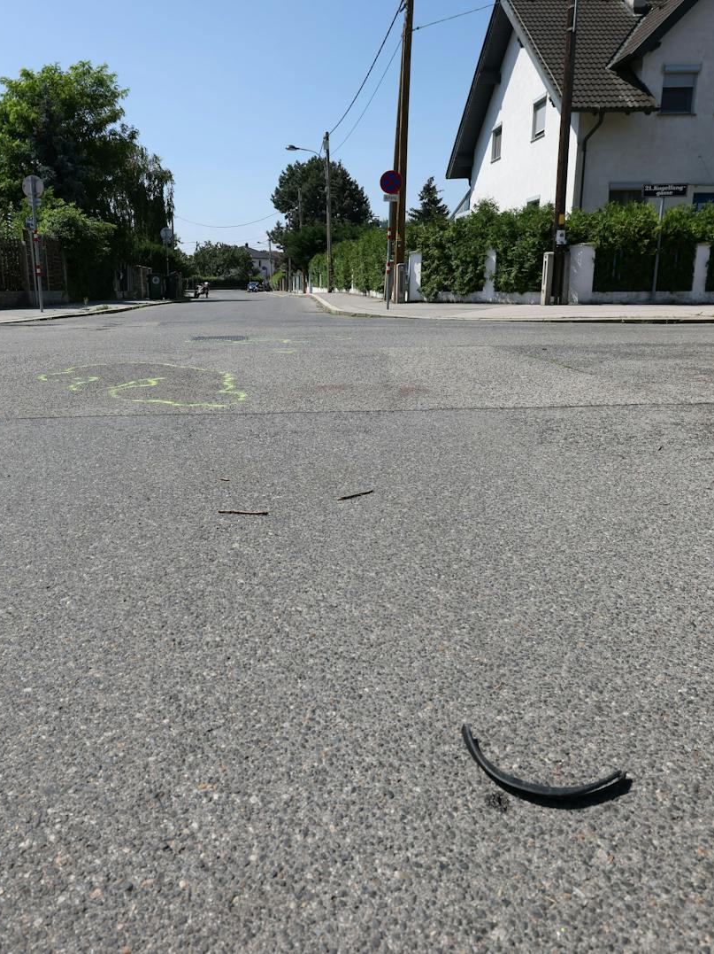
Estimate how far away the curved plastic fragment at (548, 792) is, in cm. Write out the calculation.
Opposite edges: (462, 739), (628, 789)
Real size ≈ 38.6 cm
Apparent size = √((628 - 462)² + (789 - 739)²) = 173 px
Focal length ≈ 760 px
Depth = focal length · real size / apparent size = 760 · 38.6 / 173 = 169.6 cm
